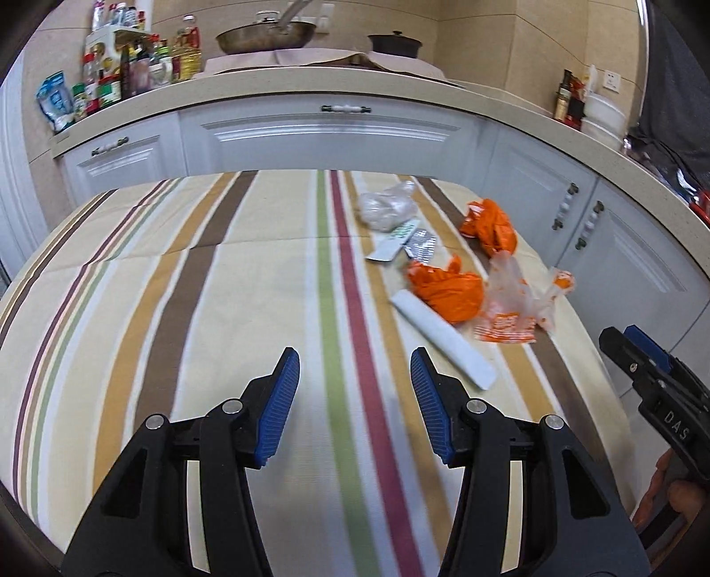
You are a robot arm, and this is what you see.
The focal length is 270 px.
(1) Going by depth from the camera, is pixel column 354, row 407 the nearer one relative to pixel column 448, row 134? (yes/no)
Solution: Yes
(2) Report the point-to-point distance between pixel column 354, row 407 and pixel column 448, row 134. Tell me briefly.
Solution: roughly 760 mm
(3) What's the spatial distance between pixel column 205, row 155 and pixel column 183, row 136? Tell me briefly.
Solution: My estimate is 79 mm.
(4) What's farther from the viewpoint: pixel column 153, row 380 or pixel column 205, row 155? Tell me briefly.
Solution: That would be pixel column 205, row 155.
(5) i need the depth for pixel column 183, row 136
Tell me briefly.
Solution: 474 mm from the camera.
(6) distance camera pixel column 461, row 276
Tell me briefly.
Solution: Pixel column 461, row 276 sits about 182 mm away.
(7) How far off is pixel column 463, row 361 from whoever took this picture? Tell me briefly.
Solution: Estimated at 164 mm.
